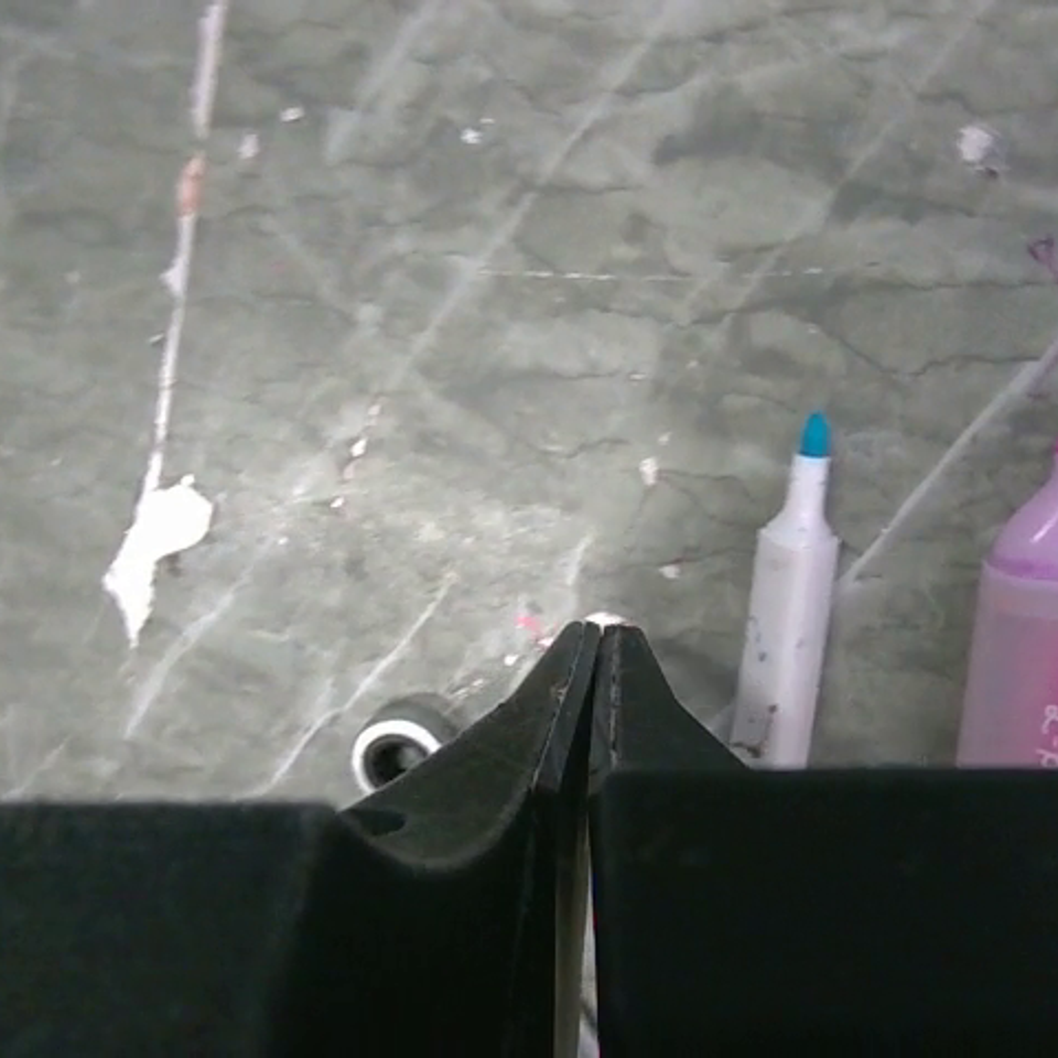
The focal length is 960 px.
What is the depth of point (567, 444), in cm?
15.7
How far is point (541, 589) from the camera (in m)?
0.165
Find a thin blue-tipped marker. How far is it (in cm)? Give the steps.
Location: (785, 598)
Edge pixels: (753, 584), (832, 596)
Span in the image = sqrt((832 - 753)**2 + (596 - 584)**2) = 80 px
Real span ~ 1.3 cm
Distance from the camera = focal length * real span / span in the image = 960 * 1.3 / 80 = 15.6 cm
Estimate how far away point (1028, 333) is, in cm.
14.4
